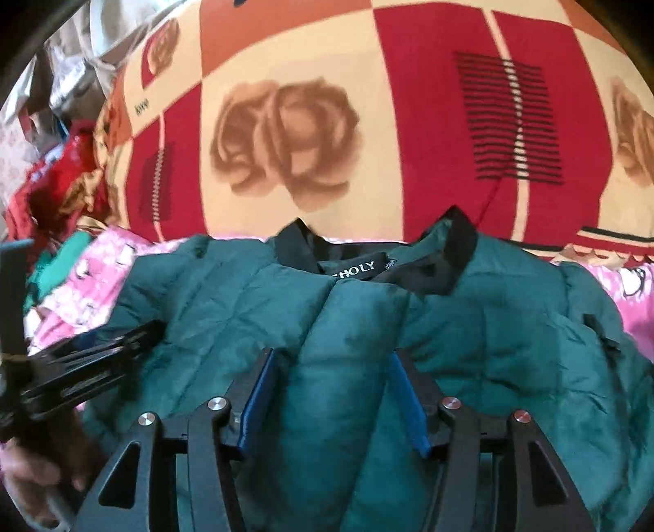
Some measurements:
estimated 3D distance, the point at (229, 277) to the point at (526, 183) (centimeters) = 27.3
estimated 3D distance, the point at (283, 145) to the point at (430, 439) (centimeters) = 28.0
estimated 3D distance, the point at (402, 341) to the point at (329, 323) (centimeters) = 3.9
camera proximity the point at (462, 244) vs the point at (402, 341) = point at (402, 341)
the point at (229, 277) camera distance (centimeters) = 17.5
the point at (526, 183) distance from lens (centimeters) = 16.6
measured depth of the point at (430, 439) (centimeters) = 6.4
